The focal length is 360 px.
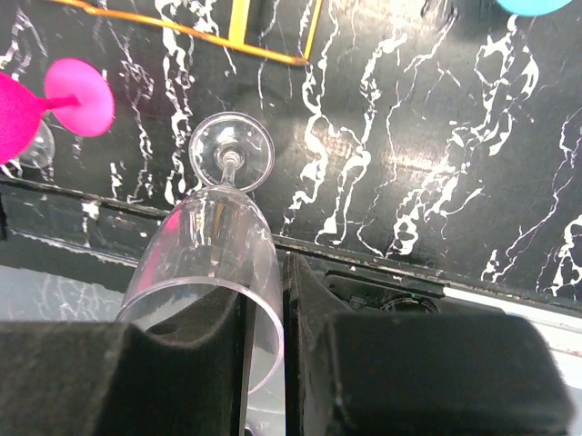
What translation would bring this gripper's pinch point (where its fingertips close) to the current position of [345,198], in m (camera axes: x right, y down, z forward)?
(0.061, -0.040, 0.207)

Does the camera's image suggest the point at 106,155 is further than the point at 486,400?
Yes

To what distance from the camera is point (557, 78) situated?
0.283 metres

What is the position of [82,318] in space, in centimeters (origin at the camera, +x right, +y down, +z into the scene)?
(-29.5, 13.7, 50.0)

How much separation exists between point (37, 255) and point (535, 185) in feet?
1.881

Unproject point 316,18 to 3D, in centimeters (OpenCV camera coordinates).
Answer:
(2.0, -16.7, 29.3)

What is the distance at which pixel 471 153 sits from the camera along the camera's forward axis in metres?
0.318

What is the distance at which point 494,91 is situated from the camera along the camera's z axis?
294 mm

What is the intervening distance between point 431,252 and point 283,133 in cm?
19.2

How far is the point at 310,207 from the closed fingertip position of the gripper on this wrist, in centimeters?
22.2

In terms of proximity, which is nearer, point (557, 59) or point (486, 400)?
point (486, 400)

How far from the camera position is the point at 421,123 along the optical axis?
0.315m

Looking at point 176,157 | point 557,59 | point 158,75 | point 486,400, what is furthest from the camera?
point 176,157

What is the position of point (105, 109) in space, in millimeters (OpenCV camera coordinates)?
(-188, -113, 358)

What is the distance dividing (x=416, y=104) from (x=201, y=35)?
0.622 ft

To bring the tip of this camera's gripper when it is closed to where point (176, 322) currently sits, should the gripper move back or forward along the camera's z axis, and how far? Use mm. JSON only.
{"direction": "back", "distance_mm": 72}

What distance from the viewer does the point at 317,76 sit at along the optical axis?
0.313 meters

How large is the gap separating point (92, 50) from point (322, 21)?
220 millimetres

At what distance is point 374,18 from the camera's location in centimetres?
28.8

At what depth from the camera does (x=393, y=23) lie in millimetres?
287

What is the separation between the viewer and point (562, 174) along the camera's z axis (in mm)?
312

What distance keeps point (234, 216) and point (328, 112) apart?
206mm

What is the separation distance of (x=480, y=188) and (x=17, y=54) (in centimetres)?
46.8

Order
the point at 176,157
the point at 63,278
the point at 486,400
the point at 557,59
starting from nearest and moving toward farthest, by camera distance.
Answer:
1. the point at 486,400
2. the point at 557,59
3. the point at 176,157
4. the point at 63,278

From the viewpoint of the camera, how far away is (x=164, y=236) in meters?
0.141

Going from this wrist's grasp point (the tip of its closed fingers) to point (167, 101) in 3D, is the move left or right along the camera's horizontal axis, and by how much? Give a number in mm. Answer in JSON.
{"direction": "left", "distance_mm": 112}

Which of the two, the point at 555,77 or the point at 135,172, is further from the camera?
the point at 135,172
